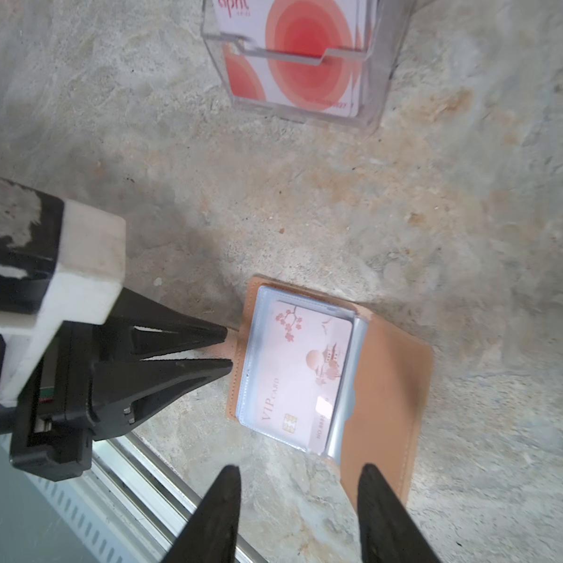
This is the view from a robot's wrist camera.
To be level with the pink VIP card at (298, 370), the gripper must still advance 11.7 centimetres.
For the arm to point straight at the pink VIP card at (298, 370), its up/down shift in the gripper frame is 5.5 centimetres down.
